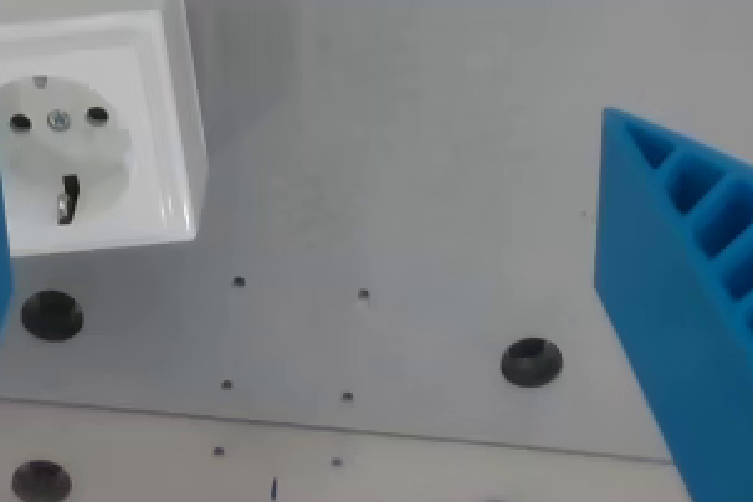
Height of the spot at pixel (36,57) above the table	0.047 m
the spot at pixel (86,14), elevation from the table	0.044 m
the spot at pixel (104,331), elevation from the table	0.000 m
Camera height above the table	0.363 m
